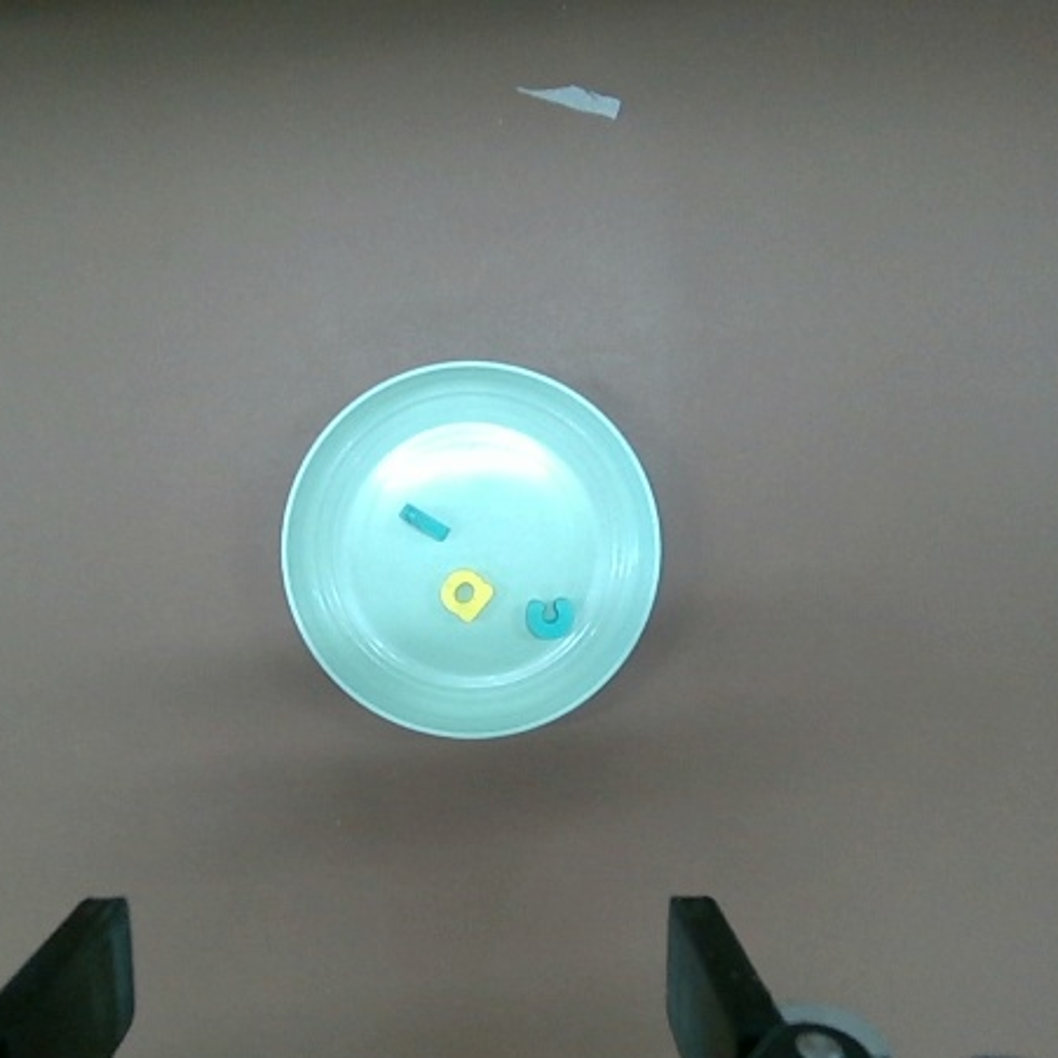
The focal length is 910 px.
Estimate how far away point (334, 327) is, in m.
0.49
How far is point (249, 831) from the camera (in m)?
0.51
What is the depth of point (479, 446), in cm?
48.8
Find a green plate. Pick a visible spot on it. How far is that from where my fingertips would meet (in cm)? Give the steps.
Where the fingertips would meet: at (403, 917), depth ≈ 16.4 cm
Green plate: at (470, 493), depth ≈ 49.1 cm
Forward = object depth - fingertip depth = 49.1 - 16.4 = 32.7 cm
Right of the fingertips ≈ 1.6 cm
Down from the fingertips ≈ -10.5 cm
Total distance = sqrt(forward^2 + right^2 + down^2) = sqrt(32.7^2 + 1.6^2 + (-10.5)^2) = 34.4 cm
